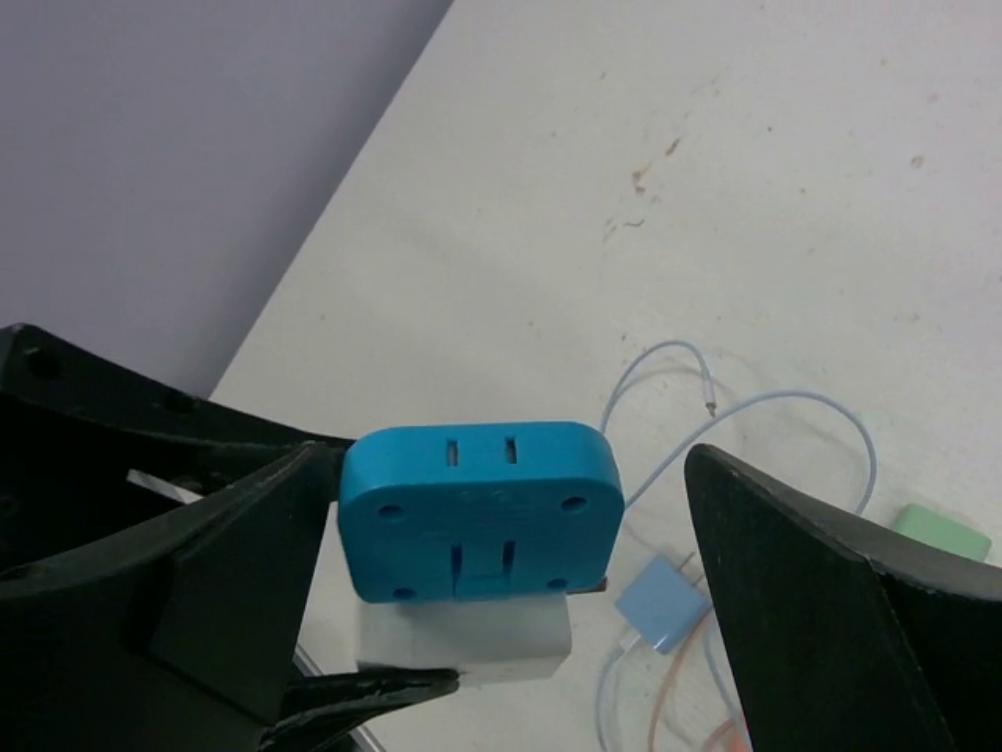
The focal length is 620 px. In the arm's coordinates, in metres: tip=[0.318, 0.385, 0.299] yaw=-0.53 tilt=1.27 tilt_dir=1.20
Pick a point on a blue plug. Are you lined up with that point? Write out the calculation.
Blue plug: at (492, 509)
Spot straight below the gripper: (507, 459)
Error right in the image: about 0.004 m
Error up in the image: about -0.014 m
Image right, in the arm's axes = (cos(yaw), sin(yaw)) = (cos(-0.53), sin(-0.53)) = (0.863, -0.506)
Image up, in the arm's axes = (-sin(yaw), cos(yaw)) = (0.506, 0.863)
Move = error right * image right + error up * image up = 0.004 * (0.863, -0.506) + (-0.014) * (0.506, 0.863) = (-0.004, -0.014) m
Target = tip + move = (0.318, 0.385) + (-0.004, -0.014) = (0.314, 0.371) m
Length of the move = sqrt((-0.004)^2 + (-0.014)^2) = 0.015 m
Lined up (within 0.02 m)? 0.015 < 0.02, so yes
